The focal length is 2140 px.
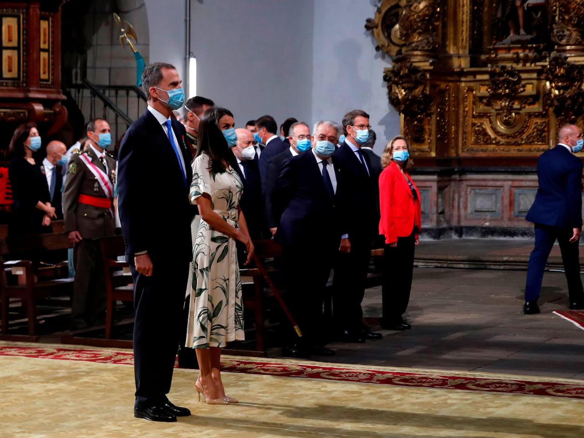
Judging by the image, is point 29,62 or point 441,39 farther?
point 441,39

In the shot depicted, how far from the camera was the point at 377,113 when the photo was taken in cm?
3384

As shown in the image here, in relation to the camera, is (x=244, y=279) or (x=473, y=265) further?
(x=473, y=265)

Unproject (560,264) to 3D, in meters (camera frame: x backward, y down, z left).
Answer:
(-23.79, 0.50, -2.98)

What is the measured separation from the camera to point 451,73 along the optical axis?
1218 inches

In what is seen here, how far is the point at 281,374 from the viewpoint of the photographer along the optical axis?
12532mm

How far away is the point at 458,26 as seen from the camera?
3108 centimetres

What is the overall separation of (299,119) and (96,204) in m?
18.6

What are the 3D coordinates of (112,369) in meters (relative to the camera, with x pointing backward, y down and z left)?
(-12.85, 0.90, 1.08)

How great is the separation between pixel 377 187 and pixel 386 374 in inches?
137

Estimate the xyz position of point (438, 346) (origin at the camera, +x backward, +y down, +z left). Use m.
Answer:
(-14.67, 0.87, -1.00)

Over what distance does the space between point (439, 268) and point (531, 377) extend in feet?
42.5

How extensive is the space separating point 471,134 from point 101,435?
21904 mm

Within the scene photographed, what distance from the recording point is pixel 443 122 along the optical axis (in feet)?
102

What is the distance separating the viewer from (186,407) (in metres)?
10.8

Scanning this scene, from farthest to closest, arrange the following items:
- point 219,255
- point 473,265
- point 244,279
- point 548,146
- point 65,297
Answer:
point 548,146, point 473,265, point 65,297, point 244,279, point 219,255

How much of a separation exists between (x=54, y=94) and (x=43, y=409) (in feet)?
50.8

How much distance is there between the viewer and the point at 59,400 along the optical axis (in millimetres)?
11067

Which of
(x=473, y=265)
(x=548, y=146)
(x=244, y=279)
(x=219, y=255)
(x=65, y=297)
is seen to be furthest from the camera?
(x=548, y=146)

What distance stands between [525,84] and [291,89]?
17.7ft

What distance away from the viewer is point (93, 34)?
2996 centimetres

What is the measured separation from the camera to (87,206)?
641 inches
